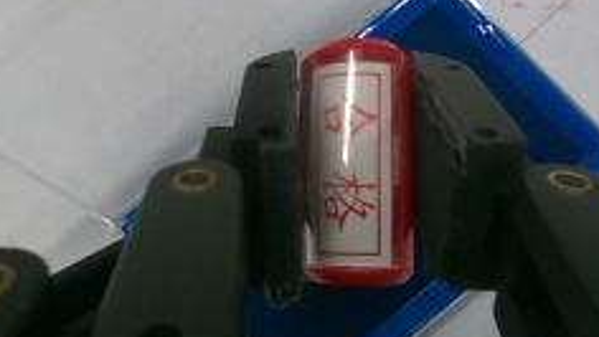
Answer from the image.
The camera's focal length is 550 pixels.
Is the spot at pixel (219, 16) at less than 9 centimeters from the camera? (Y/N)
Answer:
N
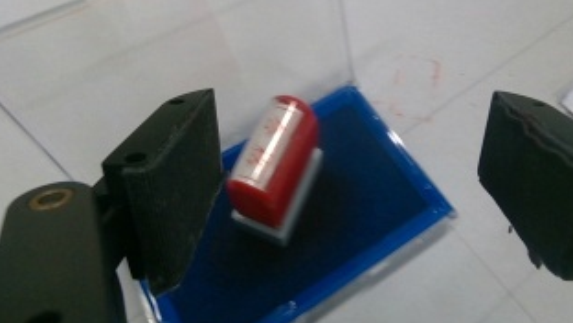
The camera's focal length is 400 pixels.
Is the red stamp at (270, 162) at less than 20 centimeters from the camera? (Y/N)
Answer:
Y
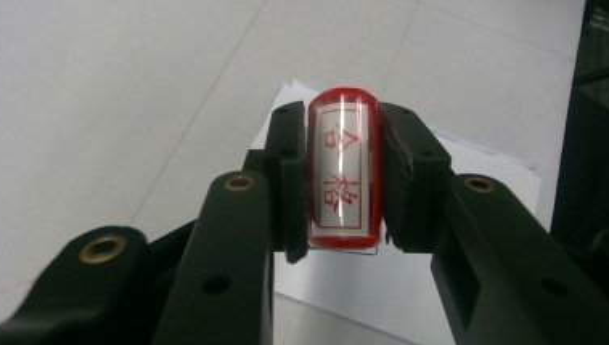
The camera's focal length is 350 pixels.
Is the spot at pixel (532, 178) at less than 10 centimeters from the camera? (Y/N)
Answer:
N
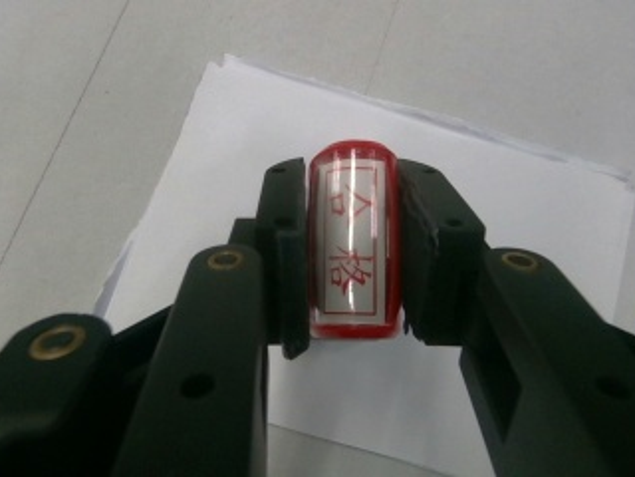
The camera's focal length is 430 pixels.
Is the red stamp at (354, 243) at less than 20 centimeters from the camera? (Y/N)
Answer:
Y
